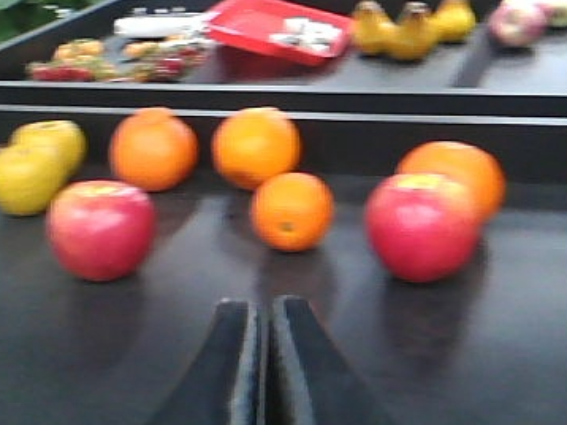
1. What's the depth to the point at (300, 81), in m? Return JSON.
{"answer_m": 1.293}
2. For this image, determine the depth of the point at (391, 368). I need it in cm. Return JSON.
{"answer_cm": 58.6}
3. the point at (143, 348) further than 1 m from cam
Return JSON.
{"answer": false}
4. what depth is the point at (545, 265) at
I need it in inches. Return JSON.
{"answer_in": 28.1}
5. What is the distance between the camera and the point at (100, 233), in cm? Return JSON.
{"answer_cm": 68.1}
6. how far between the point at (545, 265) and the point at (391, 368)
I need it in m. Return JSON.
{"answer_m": 0.212}
